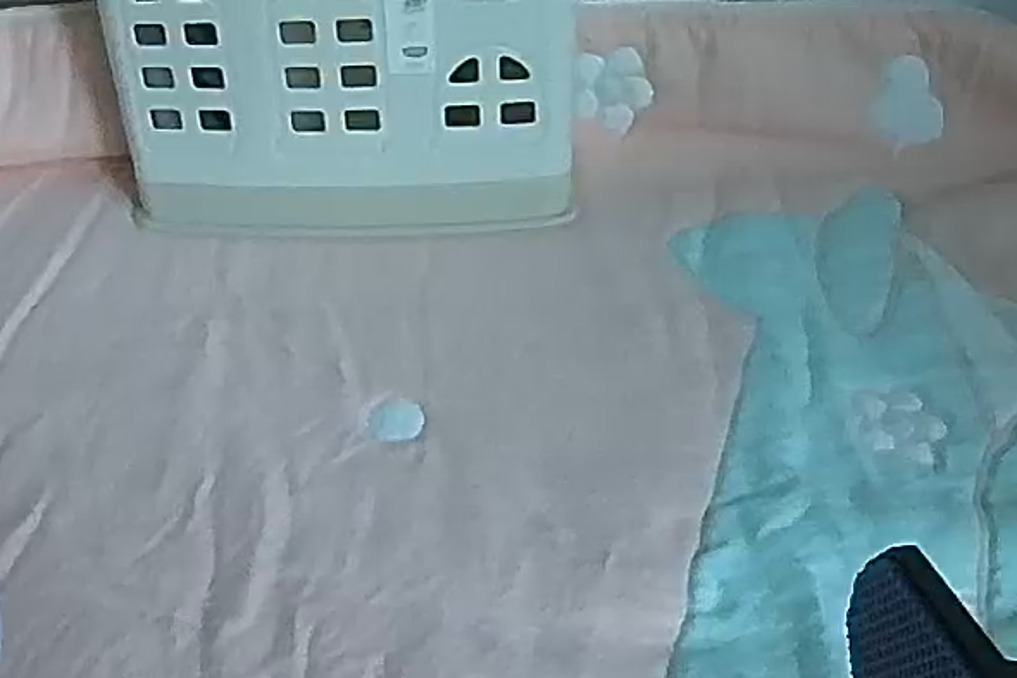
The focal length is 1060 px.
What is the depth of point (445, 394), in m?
0.360
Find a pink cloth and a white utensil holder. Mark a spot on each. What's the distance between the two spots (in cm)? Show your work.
Pink cloth: at (316, 666), depth: about 26.9 cm
White utensil holder: at (316, 75), depth: about 40.9 cm
Difference in the image plane: about 18.1 cm
Depth difference = 40.9 - 26.9 = 14.0 cm
Distance = sqrt(difference in the image plane^2 + depth difference^2) = sqrt(18.1^2 + 14.0^2) = 22.9 cm
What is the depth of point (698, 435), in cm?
33.5
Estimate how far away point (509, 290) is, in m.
0.408
